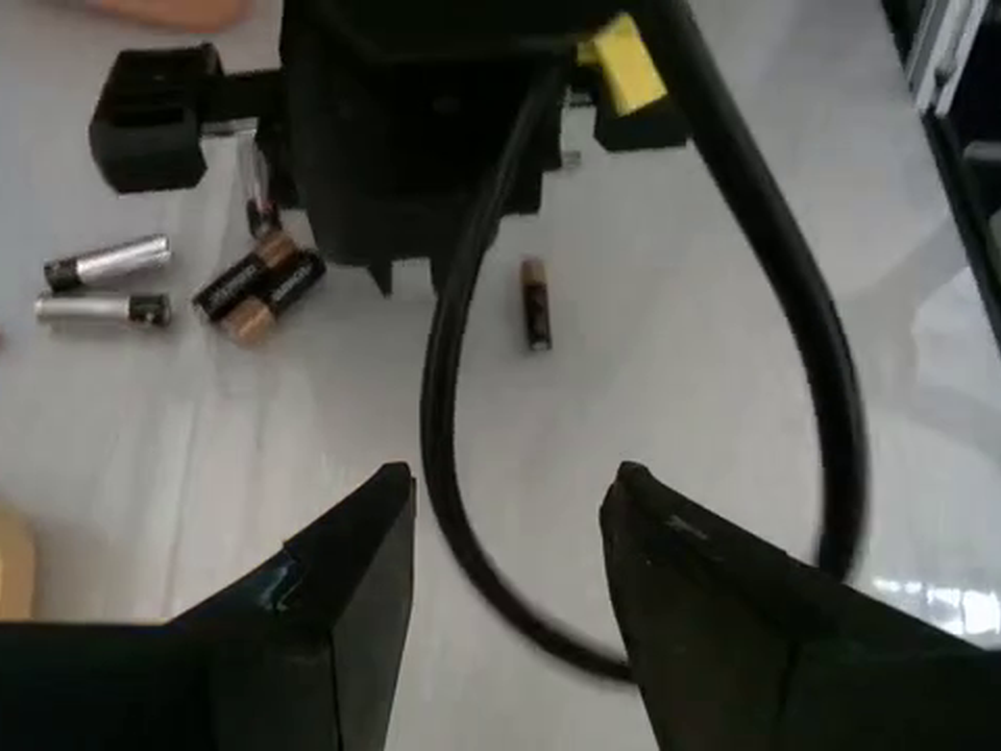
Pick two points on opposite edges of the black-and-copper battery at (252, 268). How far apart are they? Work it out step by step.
Actual span ≈ 4.7 cm
Endpoints: (203, 312), (289, 236)
Apparent span = sqrt((289 - 203)^2 + (312 - 236)^2) = 115 px
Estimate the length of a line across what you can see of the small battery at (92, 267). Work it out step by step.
Actual span ≈ 4.8 cm
Endpoints: (47, 279), (168, 248)
Apparent span = sqrt((168 - 47)^2 + (279 - 248)^2) = 125 px
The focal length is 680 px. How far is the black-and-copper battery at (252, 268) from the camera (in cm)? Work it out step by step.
Depth = focal length * actual span / apparent span = 680 * 4.7 / 115 = 27.8 cm
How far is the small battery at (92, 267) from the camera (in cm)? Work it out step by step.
Depth = focal length * actual span / apparent span = 680 * 4.8 / 125 = 26.1 cm
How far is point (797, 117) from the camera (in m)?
0.352
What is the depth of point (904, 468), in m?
0.273
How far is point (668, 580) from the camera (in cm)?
7.8
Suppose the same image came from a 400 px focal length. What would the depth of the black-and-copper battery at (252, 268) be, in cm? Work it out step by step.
Depth = focal length * actual span / apparent span = 400 * 4.7 / 115 = 16.3 cm
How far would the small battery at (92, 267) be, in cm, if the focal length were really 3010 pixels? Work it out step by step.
Depth = focal length * actual span / apparent span = 3010 * 4.8 / 125 = 115.6 cm
